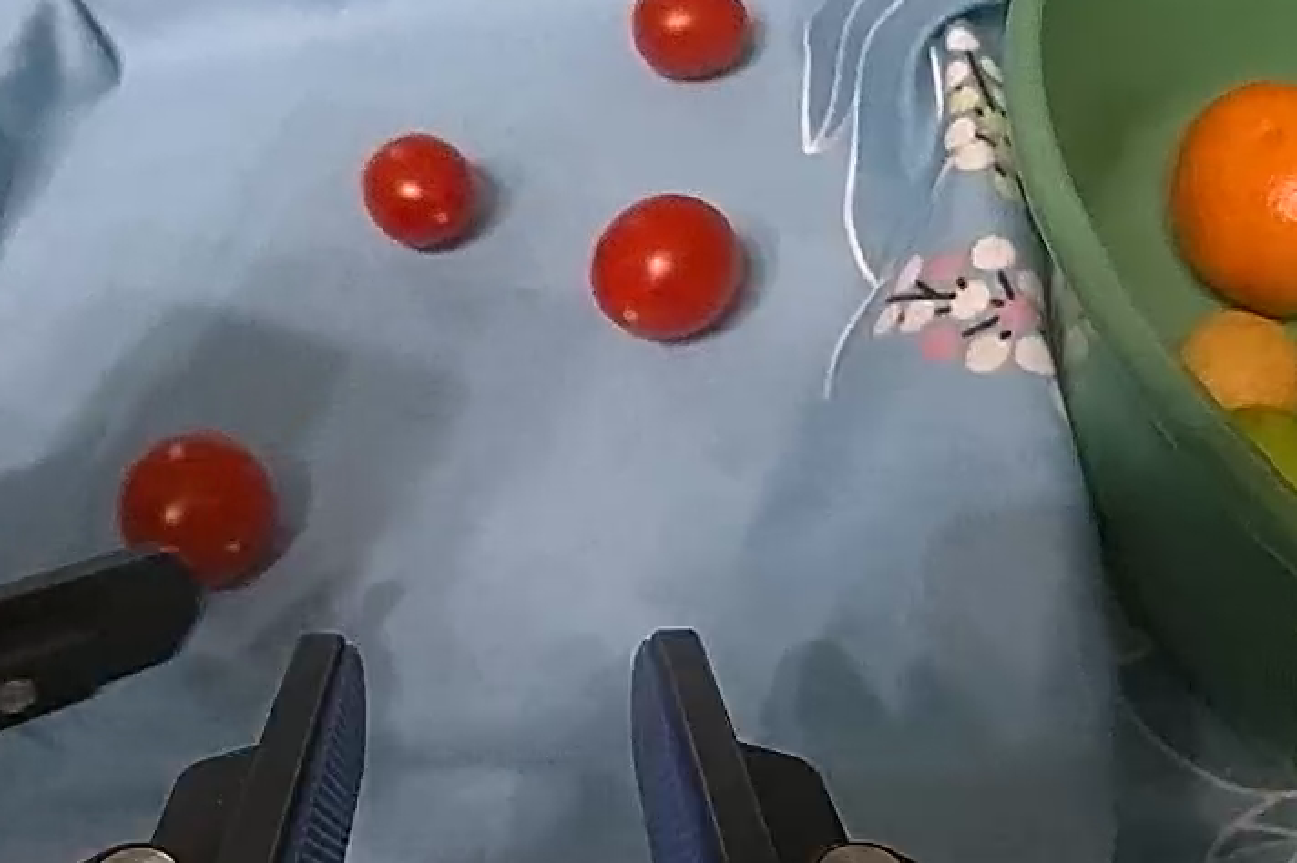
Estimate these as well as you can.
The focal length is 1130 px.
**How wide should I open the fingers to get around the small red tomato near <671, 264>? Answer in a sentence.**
The physical width of the small red tomato near <671, 264> comes out to 2.9 cm.

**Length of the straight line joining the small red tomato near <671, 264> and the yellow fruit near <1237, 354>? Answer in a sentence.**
The 3D distance between the small red tomato near <671, 264> and the yellow fruit near <1237, 354> comes to 10.7 cm.

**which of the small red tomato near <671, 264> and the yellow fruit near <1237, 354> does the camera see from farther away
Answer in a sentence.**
Out of the small red tomato near <671, 264> and the yellow fruit near <1237, 354>, the one further from the camera is the small red tomato.

